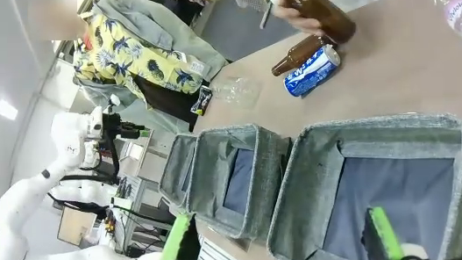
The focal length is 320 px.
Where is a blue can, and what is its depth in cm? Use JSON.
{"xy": [323, 62], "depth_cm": 61.2}
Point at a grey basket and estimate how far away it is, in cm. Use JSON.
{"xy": [415, 144], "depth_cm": 41.3}
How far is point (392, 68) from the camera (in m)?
0.516
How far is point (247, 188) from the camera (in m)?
0.738
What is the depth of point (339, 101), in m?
0.599
